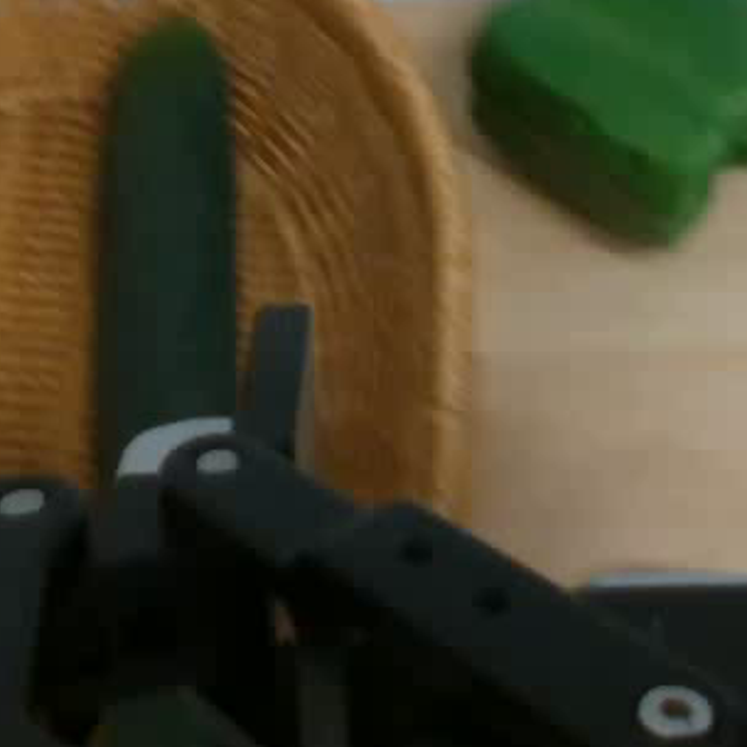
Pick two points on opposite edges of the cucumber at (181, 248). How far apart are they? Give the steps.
Physical span: about 3.7 cm
Edge pixels: (97, 248), (234, 248)
Span in pixels = 234 - 97 = 137 px
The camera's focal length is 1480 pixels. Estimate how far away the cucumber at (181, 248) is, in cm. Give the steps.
Depth = focal length * physical span / span in pixels = 1480 * 3.7 / 137 = 40.0 cm
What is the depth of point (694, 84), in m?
0.388
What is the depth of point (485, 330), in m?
0.430
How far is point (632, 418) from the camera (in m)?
0.418
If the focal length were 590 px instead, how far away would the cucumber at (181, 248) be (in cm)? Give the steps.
Depth = focal length * physical span / span in pixels = 590 * 3.7 / 137 = 15.9 cm
